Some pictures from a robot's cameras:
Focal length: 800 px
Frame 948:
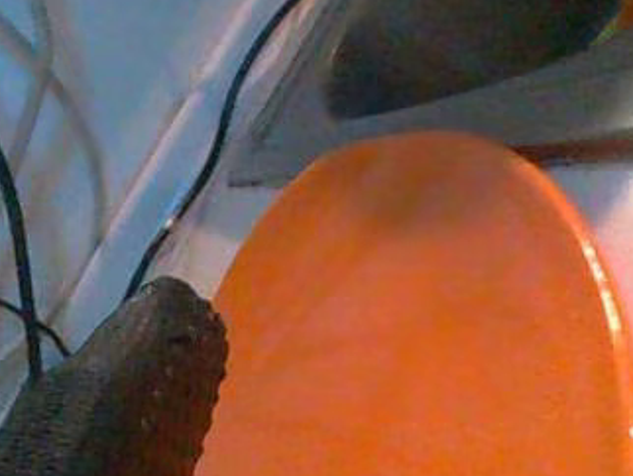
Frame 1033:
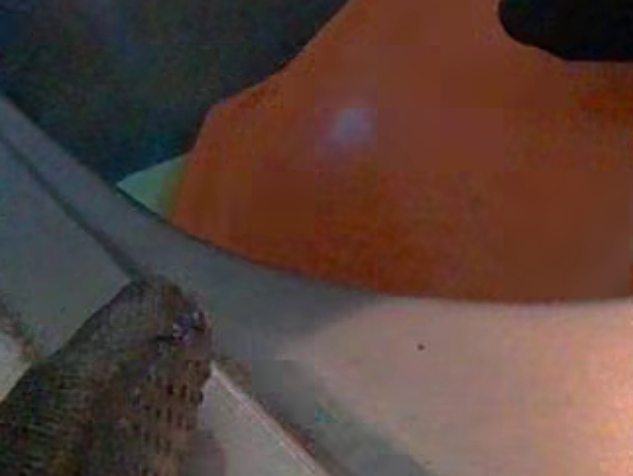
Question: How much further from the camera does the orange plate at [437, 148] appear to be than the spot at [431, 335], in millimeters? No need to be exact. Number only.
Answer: 150

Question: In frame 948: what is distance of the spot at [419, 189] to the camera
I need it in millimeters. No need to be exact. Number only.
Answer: 205

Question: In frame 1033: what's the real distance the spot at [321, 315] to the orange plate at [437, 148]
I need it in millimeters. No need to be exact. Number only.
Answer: 157

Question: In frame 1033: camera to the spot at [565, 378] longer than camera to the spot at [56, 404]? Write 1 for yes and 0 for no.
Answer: 1

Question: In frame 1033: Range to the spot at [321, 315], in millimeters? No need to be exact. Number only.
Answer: 136

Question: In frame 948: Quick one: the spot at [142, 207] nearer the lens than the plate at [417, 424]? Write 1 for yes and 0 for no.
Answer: 0

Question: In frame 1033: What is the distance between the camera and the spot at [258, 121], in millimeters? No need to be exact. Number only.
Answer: 345

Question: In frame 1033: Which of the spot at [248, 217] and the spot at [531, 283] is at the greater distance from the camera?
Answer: spot at [248, 217]

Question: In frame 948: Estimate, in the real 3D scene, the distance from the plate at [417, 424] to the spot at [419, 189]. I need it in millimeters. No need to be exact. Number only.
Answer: 63

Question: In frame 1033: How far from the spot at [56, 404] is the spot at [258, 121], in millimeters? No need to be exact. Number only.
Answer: 280

